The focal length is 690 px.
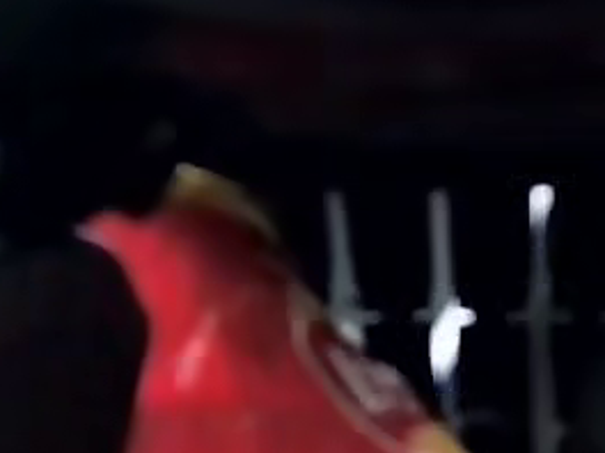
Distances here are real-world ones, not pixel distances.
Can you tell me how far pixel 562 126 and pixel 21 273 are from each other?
52 millimetres

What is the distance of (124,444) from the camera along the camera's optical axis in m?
0.083

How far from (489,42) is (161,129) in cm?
3.4

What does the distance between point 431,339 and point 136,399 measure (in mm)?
61

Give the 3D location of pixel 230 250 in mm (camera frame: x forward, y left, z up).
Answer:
(98, 9, -4)

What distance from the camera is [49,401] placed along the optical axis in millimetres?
75

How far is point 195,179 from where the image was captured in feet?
0.350

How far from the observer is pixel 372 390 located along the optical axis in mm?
91

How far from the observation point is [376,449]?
0.279ft

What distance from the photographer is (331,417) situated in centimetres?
8.7

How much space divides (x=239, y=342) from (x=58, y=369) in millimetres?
21

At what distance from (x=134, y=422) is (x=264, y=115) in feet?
0.137

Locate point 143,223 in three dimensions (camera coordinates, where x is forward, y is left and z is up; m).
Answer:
(0.097, 0.020, 0.000)

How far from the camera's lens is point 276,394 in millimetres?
87

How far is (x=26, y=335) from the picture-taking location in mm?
73

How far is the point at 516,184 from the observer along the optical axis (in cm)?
9.0

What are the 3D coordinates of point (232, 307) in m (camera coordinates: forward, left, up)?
(0.092, 0.009, -0.011)
